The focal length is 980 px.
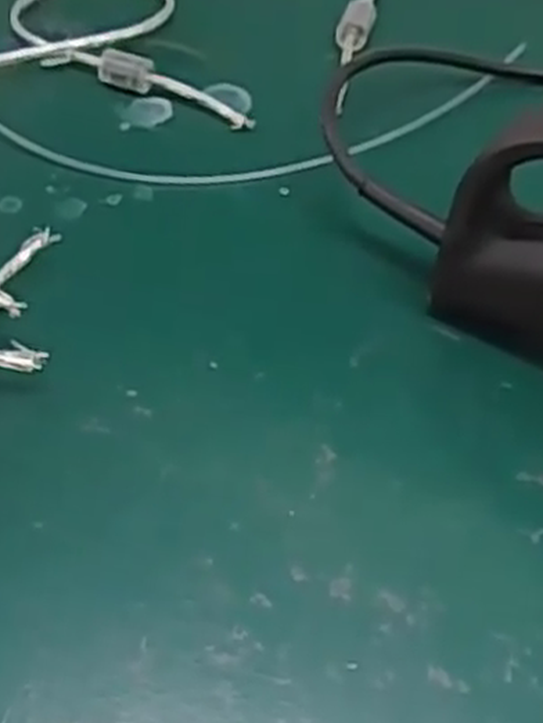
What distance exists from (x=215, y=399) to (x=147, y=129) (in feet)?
0.55

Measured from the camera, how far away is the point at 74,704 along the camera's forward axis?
304mm

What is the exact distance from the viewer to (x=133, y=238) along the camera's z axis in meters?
0.44

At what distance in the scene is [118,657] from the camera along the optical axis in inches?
12.44

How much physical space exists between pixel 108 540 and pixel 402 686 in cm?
11.4

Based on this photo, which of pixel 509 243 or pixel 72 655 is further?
pixel 509 243

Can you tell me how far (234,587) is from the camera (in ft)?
1.09

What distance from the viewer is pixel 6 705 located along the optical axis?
0.987ft

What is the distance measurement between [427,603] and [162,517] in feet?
0.32

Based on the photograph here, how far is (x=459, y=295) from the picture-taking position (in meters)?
0.40

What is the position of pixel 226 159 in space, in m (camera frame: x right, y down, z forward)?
(-0.022, -0.093, 0.474)

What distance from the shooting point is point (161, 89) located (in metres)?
0.50

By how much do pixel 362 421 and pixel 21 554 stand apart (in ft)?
0.46

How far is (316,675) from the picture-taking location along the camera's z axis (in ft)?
1.03

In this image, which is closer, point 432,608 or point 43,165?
point 432,608

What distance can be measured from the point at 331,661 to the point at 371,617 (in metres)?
0.02

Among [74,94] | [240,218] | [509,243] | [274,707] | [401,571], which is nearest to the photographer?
[274,707]

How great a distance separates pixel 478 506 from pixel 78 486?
0.15 metres

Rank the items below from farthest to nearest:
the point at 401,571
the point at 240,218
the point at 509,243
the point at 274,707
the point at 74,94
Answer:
the point at 74,94
the point at 240,218
the point at 509,243
the point at 401,571
the point at 274,707

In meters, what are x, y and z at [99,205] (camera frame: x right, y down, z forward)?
(-0.079, -0.070, 0.453)

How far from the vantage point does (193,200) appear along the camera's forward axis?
1.497 ft

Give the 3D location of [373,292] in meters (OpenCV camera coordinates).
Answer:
(0.042, -0.028, 0.420)
